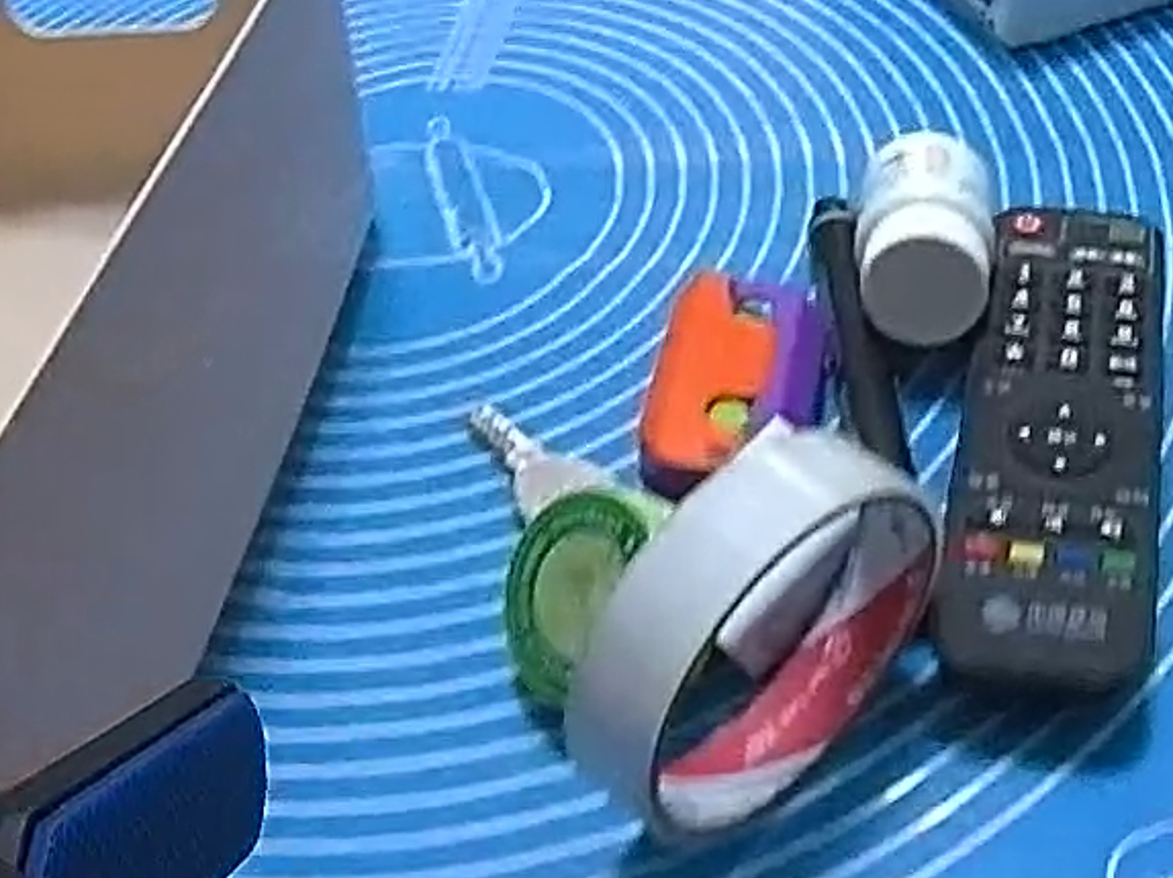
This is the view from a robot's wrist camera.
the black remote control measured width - 0.048 meters
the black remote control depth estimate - 0.342 meters
